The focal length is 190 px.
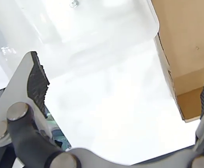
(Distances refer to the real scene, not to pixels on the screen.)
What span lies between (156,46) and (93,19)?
0.118m

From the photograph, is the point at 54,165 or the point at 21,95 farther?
the point at 21,95

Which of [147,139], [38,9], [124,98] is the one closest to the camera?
[38,9]

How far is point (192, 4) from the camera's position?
0.276 meters

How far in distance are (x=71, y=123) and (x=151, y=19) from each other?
28.8 cm

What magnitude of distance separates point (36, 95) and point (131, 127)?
340mm

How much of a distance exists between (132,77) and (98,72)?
62 mm

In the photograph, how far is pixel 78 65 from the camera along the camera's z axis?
1.163ft

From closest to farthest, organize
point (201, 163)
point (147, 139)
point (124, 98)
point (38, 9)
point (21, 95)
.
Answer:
point (201, 163) → point (21, 95) → point (38, 9) → point (124, 98) → point (147, 139)

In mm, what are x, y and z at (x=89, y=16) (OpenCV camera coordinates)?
(-26, -109, 305)

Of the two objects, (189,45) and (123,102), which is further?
(123,102)

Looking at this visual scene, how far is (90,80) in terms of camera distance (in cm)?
36.9

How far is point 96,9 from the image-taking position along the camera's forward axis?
0.975ft

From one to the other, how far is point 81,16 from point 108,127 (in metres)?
0.237

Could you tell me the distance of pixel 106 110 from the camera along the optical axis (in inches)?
15.85

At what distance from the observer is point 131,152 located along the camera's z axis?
459mm

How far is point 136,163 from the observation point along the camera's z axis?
0.475 metres

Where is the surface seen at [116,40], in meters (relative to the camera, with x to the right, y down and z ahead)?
(0.020, -0.074, 0.322)

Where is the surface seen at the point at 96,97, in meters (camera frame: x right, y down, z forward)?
(-0.014, 0.026, 0.389)

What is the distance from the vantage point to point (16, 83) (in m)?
0.105

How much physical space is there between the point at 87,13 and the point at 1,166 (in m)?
0.258

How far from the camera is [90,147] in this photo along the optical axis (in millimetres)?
457
